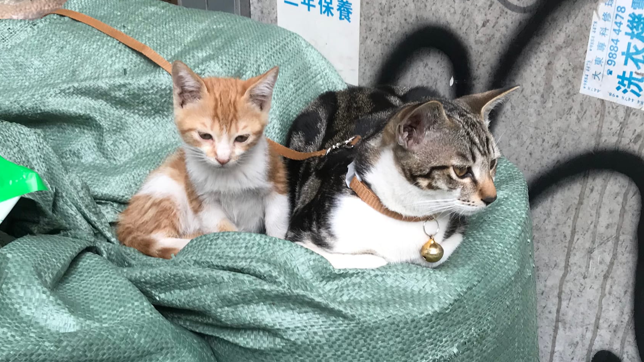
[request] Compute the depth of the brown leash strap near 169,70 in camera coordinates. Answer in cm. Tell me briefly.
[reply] 122.5 centimeters, roughly.
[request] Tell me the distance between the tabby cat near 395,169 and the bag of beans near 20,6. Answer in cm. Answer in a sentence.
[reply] My estimate is 89.1 centimeters.
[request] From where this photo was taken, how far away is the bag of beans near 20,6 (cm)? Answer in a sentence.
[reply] The camera is 158.7 centimeters from the bag of beans near 20,6.
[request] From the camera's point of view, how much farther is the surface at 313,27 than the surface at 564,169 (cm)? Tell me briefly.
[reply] 22.3 centimeters behind.
